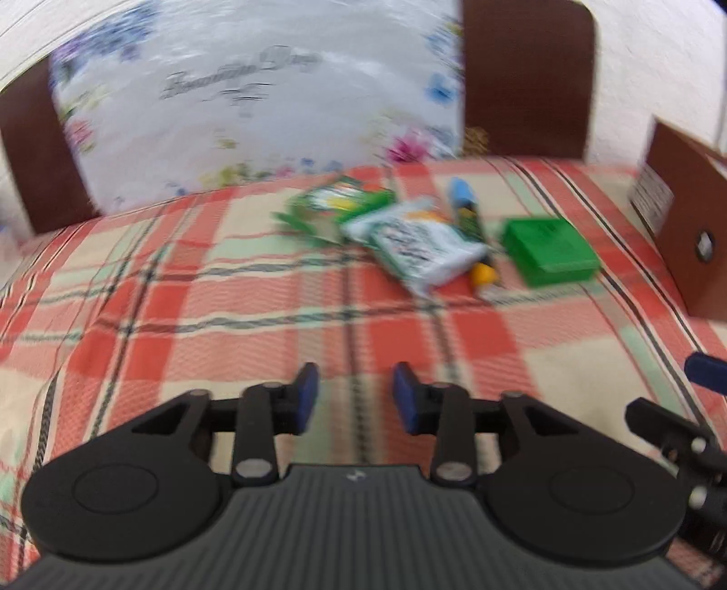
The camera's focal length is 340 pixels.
[request] i need the depth for the spot at pixel [167, 152]
Tell me briefly.
[reply] Approximately 32.3 cm.
[request] Quick sanity check: the spot at pixel [115, 187] more than 50 cm out from the camera?
[reply] no
[request] The spot at pixel [309, 120] is further than the spot at pixel [421, 238] by how much? Tell me briefly.
[reply] It's 12.4 cm farther away.
